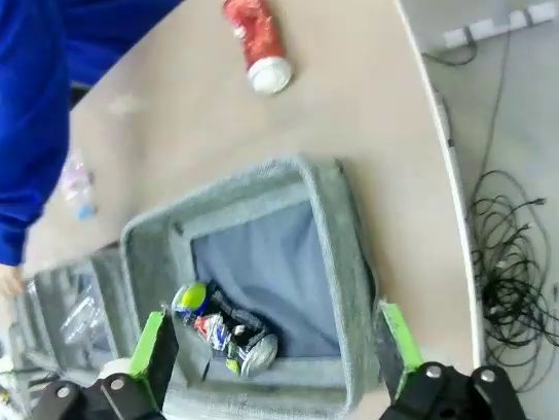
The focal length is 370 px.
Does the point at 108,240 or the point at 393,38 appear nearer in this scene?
the point at 393,38

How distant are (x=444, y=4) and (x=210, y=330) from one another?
1.18 meters

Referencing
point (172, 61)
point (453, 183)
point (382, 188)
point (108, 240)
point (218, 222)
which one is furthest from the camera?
point (108, 240)

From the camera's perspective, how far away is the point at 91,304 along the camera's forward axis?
0.66 metres

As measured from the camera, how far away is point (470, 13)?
0.96 m

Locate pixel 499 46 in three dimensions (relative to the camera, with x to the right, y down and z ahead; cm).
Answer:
(68.7, -50.7, 93.8)

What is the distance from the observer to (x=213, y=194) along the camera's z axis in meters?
0.36

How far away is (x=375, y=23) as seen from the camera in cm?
33.2

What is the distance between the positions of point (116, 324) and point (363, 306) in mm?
358

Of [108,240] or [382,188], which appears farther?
[108,240]

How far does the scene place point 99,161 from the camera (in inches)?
25.63

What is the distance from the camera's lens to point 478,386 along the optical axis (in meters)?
0.08

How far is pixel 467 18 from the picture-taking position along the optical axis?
3.161 ft

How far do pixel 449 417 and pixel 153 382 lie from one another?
0.09m

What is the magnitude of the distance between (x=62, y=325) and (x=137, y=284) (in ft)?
1.21

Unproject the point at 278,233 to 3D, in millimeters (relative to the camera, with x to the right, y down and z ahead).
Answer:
(0, 24, 392)

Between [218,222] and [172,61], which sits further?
[172,61]

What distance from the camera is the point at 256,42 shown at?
0.38m

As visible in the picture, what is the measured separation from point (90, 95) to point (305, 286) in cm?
61.9

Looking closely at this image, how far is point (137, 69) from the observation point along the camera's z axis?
1.897 ft

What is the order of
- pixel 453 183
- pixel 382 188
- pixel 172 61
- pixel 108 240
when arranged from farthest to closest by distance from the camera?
pixel 108 240 → pixel 172 61 → pixel 382 188 → pixel 453 183

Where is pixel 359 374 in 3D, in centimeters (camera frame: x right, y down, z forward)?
(6.3, 12.7, 26.7)

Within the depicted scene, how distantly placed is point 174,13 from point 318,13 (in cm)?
27.9
